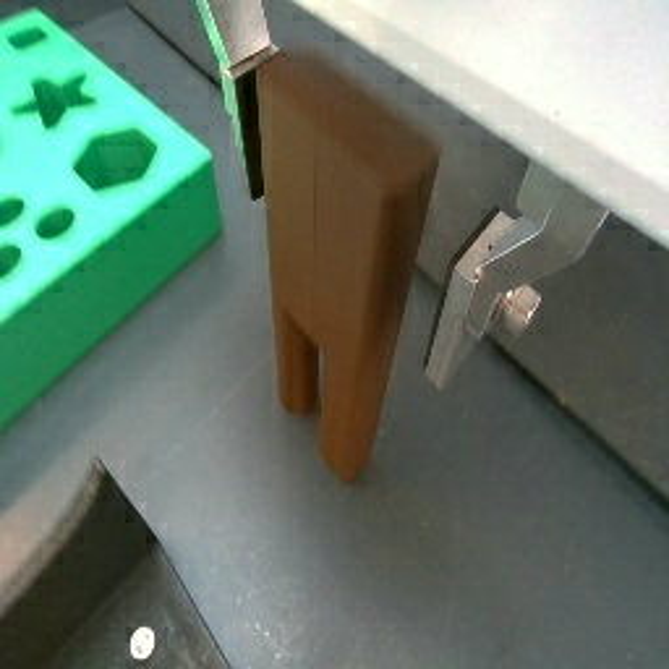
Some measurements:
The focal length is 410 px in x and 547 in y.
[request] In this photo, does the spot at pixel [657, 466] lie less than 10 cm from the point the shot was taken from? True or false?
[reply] False
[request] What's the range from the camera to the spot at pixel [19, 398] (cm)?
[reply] Depth: 22.8 cm.
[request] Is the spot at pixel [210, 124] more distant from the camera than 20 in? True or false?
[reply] False
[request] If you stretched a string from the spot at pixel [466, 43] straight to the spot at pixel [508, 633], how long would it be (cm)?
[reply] I'd say 20.1 cm.
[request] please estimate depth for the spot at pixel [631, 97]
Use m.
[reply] About 0.061 m.
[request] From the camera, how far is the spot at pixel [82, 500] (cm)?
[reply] I'd say 14.6 cm.
